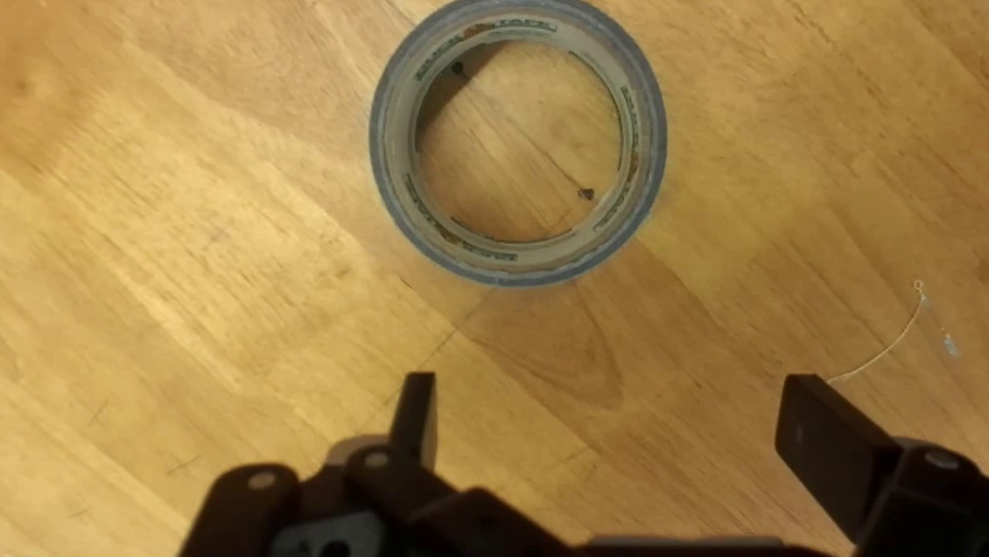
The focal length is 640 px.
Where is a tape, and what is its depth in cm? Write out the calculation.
Pixel: (496, 16)
Edges: (370, 137), (666, 137)
Size in the image = 666 - 370 = 296 px
True size: about 9.1 cm
Distance = focal length * true size / size in the image = 640 * 9.1 / 296 = 19.7 cm
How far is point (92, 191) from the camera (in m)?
0.259
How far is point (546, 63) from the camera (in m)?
0.237
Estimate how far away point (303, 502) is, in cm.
11.0
